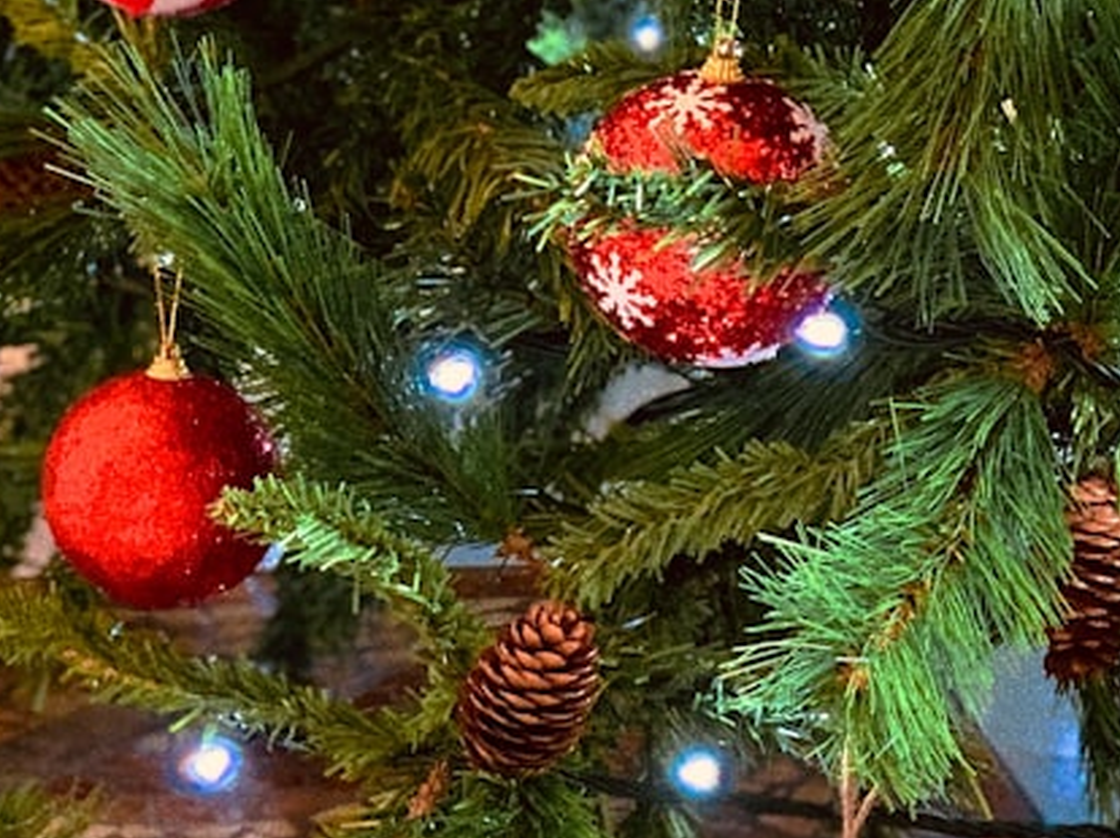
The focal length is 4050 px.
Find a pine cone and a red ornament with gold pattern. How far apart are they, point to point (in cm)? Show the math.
Pine cone: at (1097, 585), depth: about 116.6 cm
Red ornament with gold pattern: at (685, 266), depth: about 107.9 cm
Offset across the image: about 13.9 cm
Depth offset = 116.6 - 107.9 = 8.7 cm
Straight-line distance = sqrt(offset across the image^2 + depth offset^2) = sqrt(13.9^2 + 8.7^2) = 16.4 cm
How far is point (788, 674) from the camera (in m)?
1.05
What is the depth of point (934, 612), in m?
1.06
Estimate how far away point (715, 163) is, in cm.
108.1
